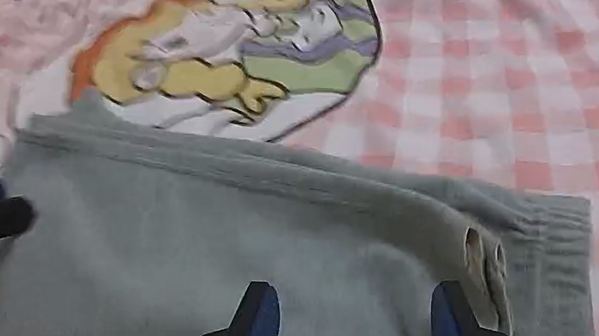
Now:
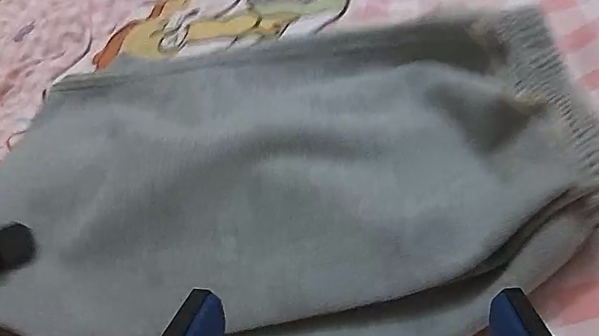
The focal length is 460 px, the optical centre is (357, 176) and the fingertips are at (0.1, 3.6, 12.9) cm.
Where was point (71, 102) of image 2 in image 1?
[35, 159]
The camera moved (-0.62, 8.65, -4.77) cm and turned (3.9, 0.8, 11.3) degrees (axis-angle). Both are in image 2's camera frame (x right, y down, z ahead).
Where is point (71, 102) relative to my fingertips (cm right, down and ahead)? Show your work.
Same point in image 1: (35, 159)
Lens distortion: too large to triangulate
Estimated depth ≈ 26.7 cm
Right of the camera ≈ -19.4 cm
Down from the camera ≈ -5.0 cm
Offset = (right, down, depth) - fingertips = (-19.4, -5.0, 26.7) - (0.1, 3.6, 12.9) = (-19.5, -8.6, 13.8) cm
Between the fingers? no
